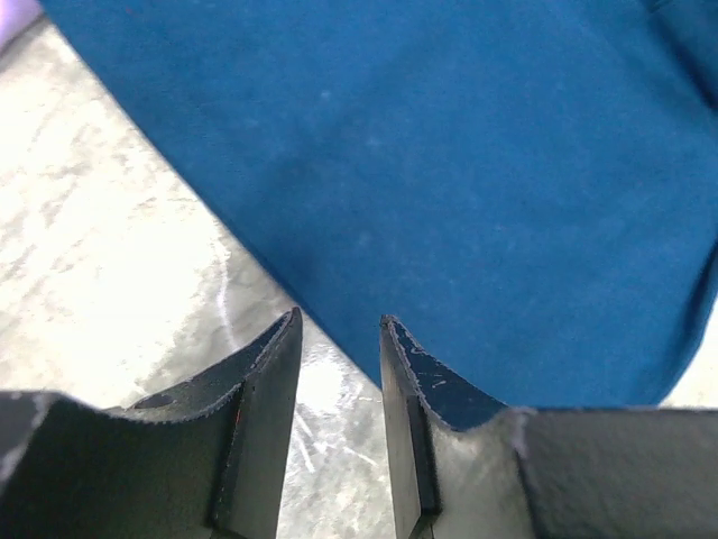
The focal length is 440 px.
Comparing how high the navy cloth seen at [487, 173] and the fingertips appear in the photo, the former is higher.
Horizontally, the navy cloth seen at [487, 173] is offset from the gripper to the right.
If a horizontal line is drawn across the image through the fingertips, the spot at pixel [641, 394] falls below it.
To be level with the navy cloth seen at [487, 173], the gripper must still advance 12.5 cm.
